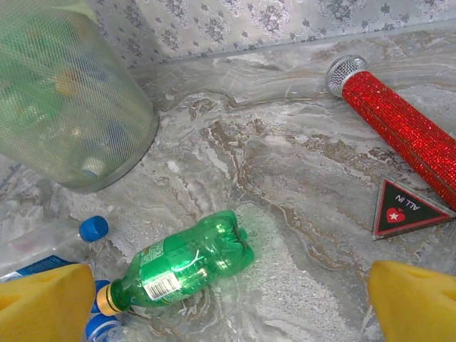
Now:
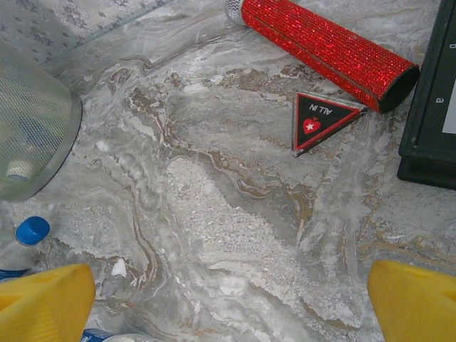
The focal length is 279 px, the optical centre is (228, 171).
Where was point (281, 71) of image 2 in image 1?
[369, 151]
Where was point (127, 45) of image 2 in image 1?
[215, 78]
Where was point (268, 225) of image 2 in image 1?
[334, 299]
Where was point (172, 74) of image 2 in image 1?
[256, 120]
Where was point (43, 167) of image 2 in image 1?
[113, 170]
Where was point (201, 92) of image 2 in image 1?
[284, 146]
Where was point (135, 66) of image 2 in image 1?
[219, 100]
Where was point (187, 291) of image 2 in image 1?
[237, 339]
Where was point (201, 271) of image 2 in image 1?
[255, 323]
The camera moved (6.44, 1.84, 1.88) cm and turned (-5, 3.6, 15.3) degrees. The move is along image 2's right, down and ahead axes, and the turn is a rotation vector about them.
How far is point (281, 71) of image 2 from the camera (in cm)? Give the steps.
Match in image 1: (369, 151)
Lens distortion: small
Without the rotation = (369, 151) rotated by (5, -3.6, -15.3) degrees = (337, 94)
Shift in x = 337 - 281 = 56 px
Pixels from centre = 337 - 228 = 109 px
Depth = (focal length * move right - pixels from centre * move ahead) / shift = (279 * 6.44 - 109 * 1.88) / 56 = (1796.76 - 204.92) / 56 = 1591.84 / 56 = 28.4 cm
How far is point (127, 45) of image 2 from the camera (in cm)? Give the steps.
Match in image 1: (215, 78)
Lens distortion: small
Without the rotation = (215, 78) rotated by (5, -3.6, -15.3) degrees = (168, 59)
Shift in x = 168 - 127 = 41 px
Pixels from centre = 168 - 228 = -60 px
Depth = (focal length * move right - pixels from centre * move ahead) / shift = (279 * 6.44 - (-60) * 1.88) / 41 = (1796.76 - (-112.8)) / 41 = 1909.56 / 41 = 46.6 cm
